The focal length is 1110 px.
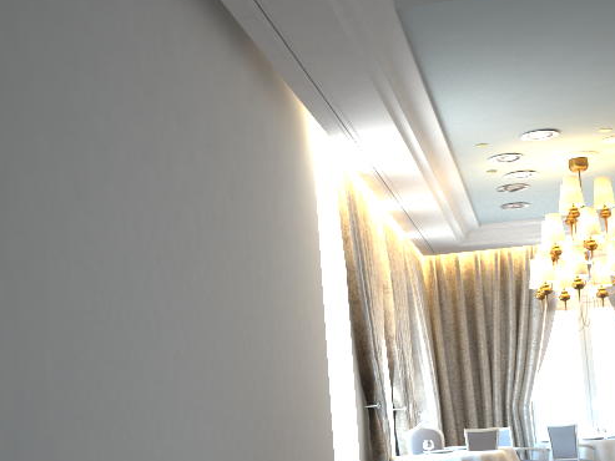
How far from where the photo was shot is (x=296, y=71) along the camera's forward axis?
357 inches

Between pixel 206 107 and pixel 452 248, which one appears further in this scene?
pixel 452 248

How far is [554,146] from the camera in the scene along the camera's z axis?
13.1 metres

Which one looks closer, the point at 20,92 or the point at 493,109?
the point at 20,92

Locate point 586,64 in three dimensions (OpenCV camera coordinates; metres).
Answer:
(2.54, -1.50, 10.22)

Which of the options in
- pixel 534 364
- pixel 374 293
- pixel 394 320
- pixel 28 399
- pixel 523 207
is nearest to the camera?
pixel 28 399

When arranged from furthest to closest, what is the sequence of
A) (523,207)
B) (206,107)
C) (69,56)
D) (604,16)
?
(523,207) > (604,16) > (206,107) > (69,56)

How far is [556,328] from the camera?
2477 centimetres

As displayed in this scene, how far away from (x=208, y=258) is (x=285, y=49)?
2.02m

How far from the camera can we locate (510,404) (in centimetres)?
1793

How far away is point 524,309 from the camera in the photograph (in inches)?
715

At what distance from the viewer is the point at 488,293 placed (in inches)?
732

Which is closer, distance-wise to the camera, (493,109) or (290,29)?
(290,29)

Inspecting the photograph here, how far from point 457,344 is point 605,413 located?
726 centimetres

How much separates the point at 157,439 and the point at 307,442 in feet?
12.4

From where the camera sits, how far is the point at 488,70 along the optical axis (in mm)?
10198

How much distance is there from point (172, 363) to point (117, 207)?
1.08 metres

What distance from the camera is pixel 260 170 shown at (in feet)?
29.6

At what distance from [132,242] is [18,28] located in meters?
1.48

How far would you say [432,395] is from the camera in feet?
55.8

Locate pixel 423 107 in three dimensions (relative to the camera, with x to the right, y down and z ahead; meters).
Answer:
(1.14, -1.20, 11.02)

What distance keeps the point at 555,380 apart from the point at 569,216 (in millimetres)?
12100

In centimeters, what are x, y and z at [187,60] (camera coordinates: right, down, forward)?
(-79, -112, 739)
